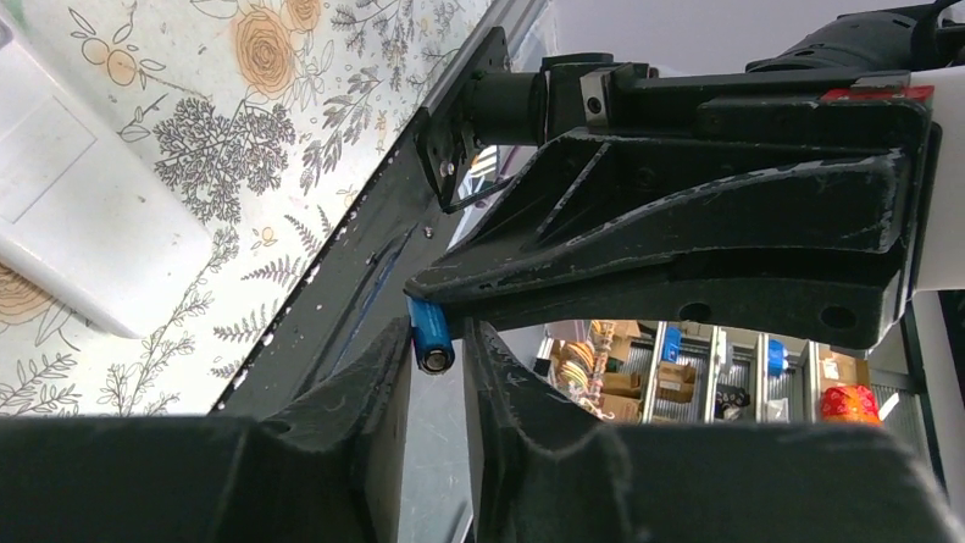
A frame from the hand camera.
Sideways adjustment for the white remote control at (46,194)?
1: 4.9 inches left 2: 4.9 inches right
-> 1: 4.9 inches left
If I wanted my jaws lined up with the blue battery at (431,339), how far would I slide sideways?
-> 0.1 inches left.
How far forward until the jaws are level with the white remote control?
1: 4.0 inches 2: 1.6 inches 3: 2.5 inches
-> 2: 1.6 inches
